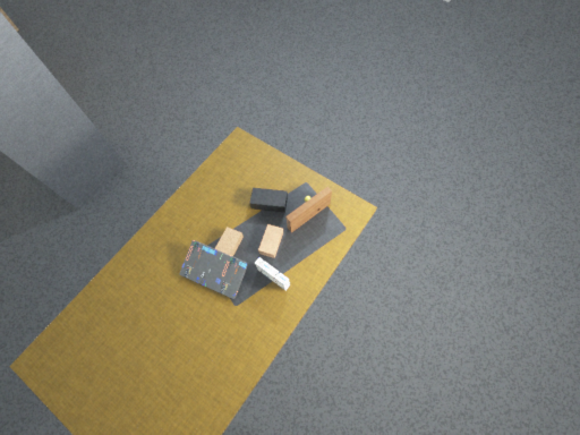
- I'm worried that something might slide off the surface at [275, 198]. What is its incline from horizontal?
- 0 degrees
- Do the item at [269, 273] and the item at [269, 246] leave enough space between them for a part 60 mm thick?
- Nope
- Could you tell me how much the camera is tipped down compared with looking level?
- 65 degrees
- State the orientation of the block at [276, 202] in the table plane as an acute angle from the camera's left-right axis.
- 8 degrees
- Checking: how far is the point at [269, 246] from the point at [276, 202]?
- 142 mm
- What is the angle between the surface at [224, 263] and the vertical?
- 68 degrees
